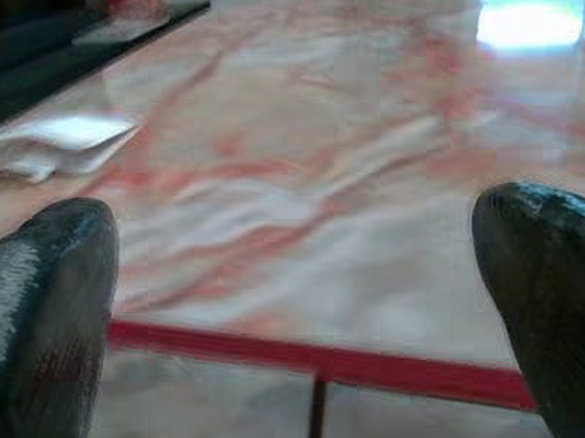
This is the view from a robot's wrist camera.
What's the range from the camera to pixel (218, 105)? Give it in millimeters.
523 mm.

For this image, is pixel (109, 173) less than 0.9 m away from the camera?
Yes.

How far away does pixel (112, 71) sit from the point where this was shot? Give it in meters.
0.680 m.

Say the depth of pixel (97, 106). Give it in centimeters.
56.0 cm.

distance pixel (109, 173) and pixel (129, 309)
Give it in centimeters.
16.8 cm.

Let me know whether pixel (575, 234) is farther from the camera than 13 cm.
No.

